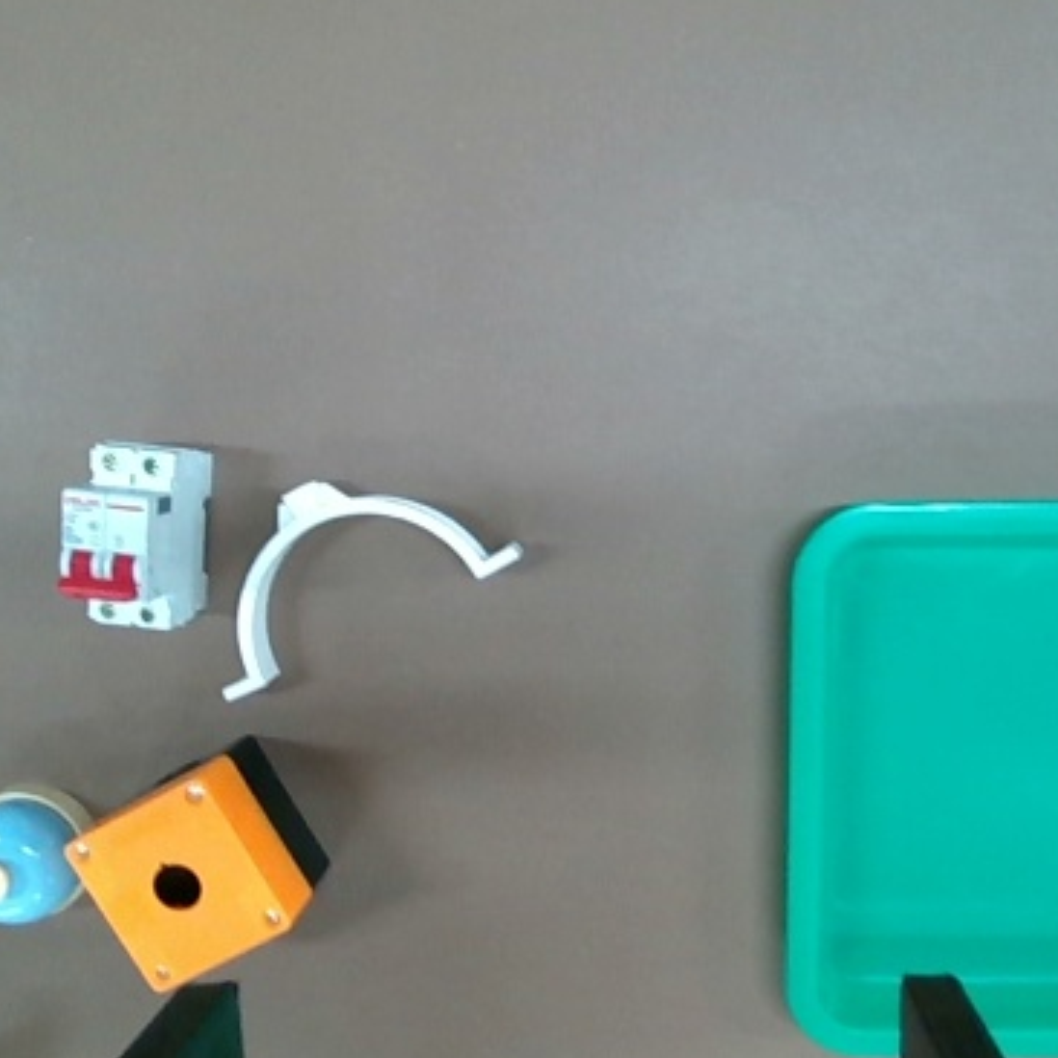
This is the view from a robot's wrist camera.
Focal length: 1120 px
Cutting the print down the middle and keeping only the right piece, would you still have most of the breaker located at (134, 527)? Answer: No.
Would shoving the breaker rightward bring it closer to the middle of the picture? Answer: Yes.
